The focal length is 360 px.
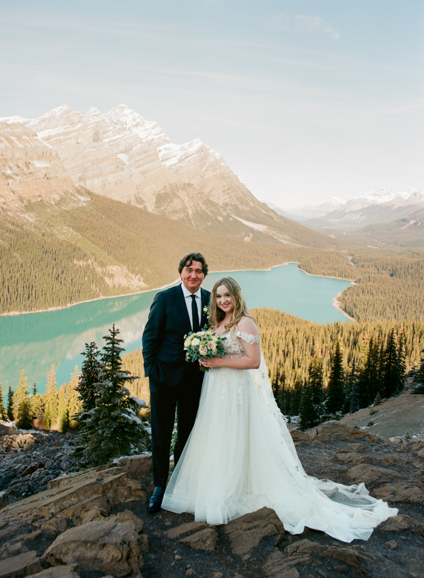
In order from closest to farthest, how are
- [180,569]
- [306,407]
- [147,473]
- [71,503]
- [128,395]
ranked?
[180,569], [71,503], [147,473], [128,395], [306,407]

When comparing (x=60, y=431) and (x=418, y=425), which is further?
(x=60, y=431)

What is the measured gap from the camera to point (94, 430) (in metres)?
10.5

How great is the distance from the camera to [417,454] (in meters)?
7.04

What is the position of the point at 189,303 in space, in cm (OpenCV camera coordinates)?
(-27, 17, 429)

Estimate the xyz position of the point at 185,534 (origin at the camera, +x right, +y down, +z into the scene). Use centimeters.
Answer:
(-26, 236, 349)

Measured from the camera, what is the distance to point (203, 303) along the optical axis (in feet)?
14.3

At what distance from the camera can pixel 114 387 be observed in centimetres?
985

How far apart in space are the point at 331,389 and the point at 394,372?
5926 millimetres

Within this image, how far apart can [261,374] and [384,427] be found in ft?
39.7

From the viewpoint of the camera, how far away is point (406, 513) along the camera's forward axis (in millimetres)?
4094

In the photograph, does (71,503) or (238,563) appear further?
(71,503)

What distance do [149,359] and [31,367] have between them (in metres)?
71.5

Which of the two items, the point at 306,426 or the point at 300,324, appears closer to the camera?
the point at 306,426

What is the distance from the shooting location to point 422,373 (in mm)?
22625

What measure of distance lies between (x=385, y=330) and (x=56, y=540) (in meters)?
59.9

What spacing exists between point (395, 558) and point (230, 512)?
1.55m

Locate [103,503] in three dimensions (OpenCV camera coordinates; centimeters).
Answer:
(-120, 239, 402)

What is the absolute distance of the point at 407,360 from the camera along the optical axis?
1783 inches

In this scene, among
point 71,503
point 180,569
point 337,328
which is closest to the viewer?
point 180,569

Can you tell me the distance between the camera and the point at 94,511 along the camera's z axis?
3.76 m

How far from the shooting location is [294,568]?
2.91 meters

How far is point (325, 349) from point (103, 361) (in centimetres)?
4886
